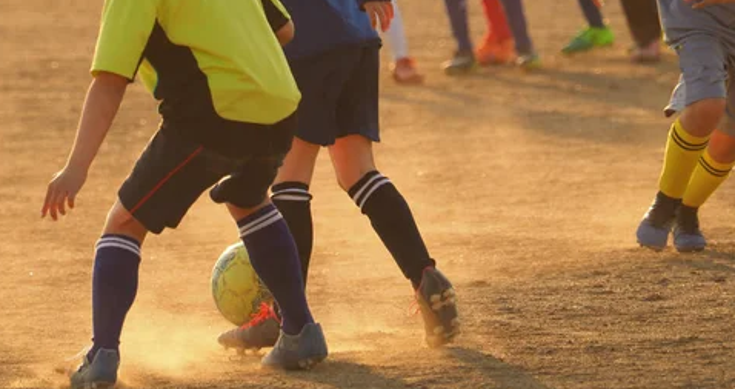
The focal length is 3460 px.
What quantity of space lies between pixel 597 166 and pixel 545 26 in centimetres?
1302

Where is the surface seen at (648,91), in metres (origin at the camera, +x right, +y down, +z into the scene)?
(2.02, -0.74, 24.90)

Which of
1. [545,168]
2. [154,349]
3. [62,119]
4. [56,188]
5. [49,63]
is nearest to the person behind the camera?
[56,188]

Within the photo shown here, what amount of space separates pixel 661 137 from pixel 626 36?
9.86 metres

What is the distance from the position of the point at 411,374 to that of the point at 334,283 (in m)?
3.84

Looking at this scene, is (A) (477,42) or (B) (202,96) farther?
(A) (477,42)

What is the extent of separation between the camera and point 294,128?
10531 millimetres

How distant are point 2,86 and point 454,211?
32.8ft

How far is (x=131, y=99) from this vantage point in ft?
84.2

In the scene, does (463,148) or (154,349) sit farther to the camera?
(463,148)

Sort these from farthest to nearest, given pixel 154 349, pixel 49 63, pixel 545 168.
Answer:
pixel 49 63 > pixel 545 168 > pixel 154 349

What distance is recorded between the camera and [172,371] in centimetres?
1118

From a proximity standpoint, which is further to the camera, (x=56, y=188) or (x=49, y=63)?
(x=49, y=63)

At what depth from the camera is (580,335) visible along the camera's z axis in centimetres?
1164

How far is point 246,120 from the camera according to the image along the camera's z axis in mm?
10155

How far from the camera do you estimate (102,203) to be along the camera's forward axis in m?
18.4

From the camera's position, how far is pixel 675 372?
34.3 ft

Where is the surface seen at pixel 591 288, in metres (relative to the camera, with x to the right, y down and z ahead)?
(0.86, 0.36, 13.33)

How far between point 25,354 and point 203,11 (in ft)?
7.76

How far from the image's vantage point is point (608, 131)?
22.1m

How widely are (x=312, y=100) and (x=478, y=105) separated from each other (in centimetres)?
1321

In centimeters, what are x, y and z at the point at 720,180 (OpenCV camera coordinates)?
(153, -6, 1497)

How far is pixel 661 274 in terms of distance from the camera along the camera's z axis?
45.0 feet
